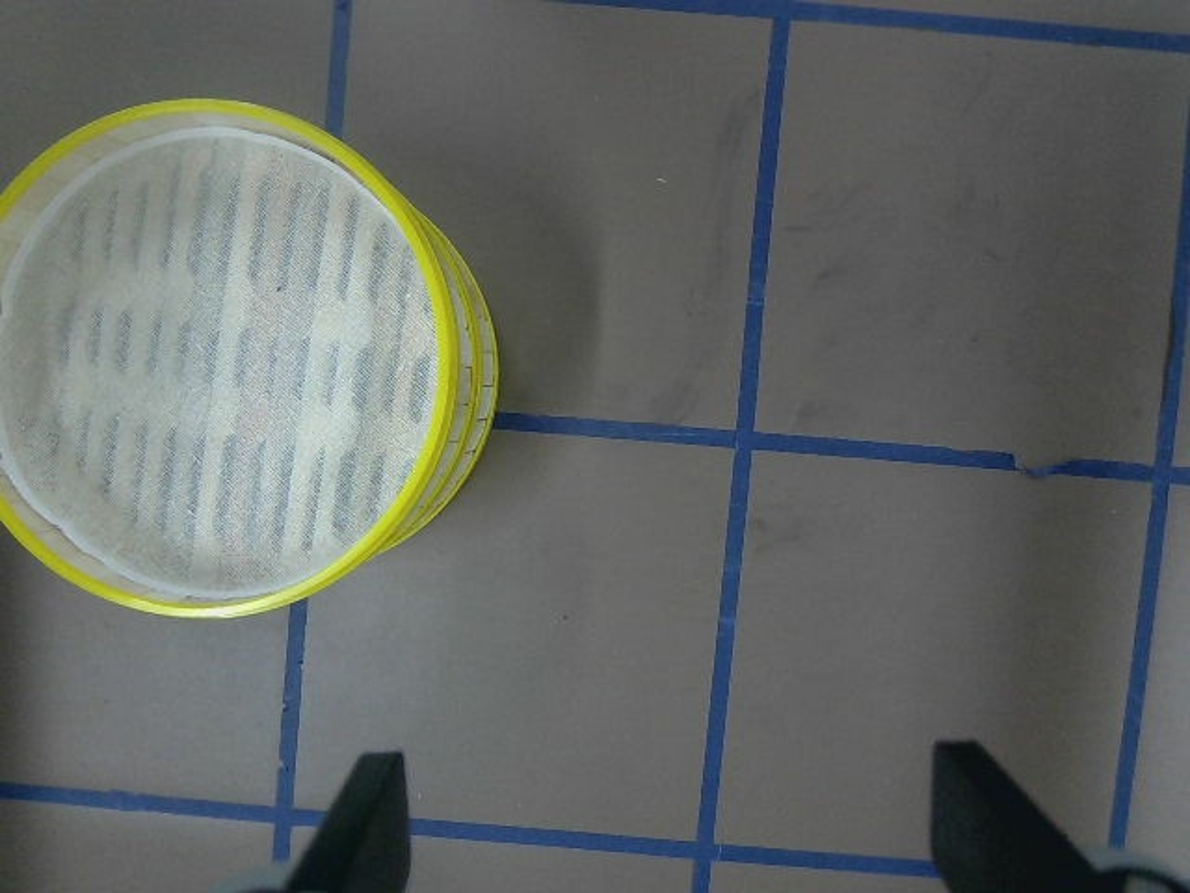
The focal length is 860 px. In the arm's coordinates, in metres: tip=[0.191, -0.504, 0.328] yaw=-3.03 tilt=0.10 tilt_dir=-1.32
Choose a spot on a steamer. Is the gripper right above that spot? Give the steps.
Steamer: at (225, 356)
Spot straight below the gripper: (631, 551)
Error right in the image ≈ -0.187 m
Error up in the image ≈ 0.106 m
Image right, in the arm's axes = (cos(yaw), sin(yaw)) = (cos(-3.03), sin(-3.03)) = (-0.994, -0.111)
Image up, in the arm's axes = (-sin(yaw), cos(yaw)) = (0.111, -0.994)
Move = error right × image right + error up × image up = -0.187 × (-0.994, -0.111) + 0.106 × (0.111, -0.994) = (0.198, -0.085) m
New position = tip + move = (0.191, -0.504) + (0.198, -0.085) = (0.389, -0.589) m
Length of the move = √(0.198² + (-0.085)²) = 0.215 m
Lined up (within 0.02 m)? 0.215 ≥ 0.02, so no
